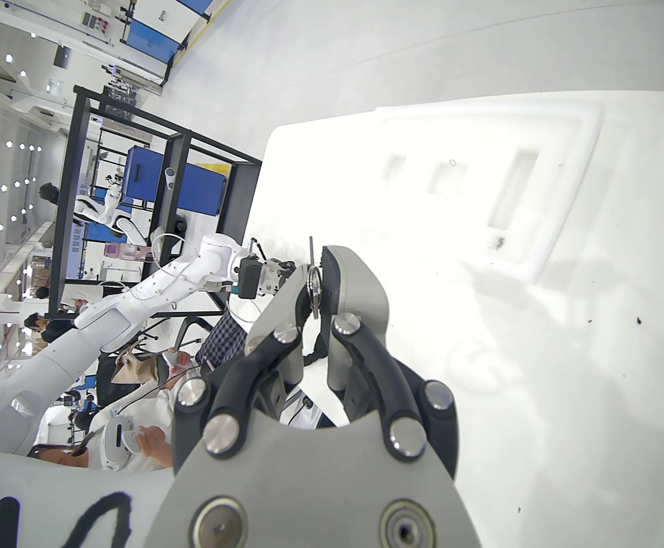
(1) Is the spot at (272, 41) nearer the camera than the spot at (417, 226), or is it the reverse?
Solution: The spot at (417, 226) is in front.
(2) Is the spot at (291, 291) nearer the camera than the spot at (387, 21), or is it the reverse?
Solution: The spot at (291, 291) is in front.
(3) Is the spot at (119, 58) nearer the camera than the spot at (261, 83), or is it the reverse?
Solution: The spot at (261, 83) is in front.
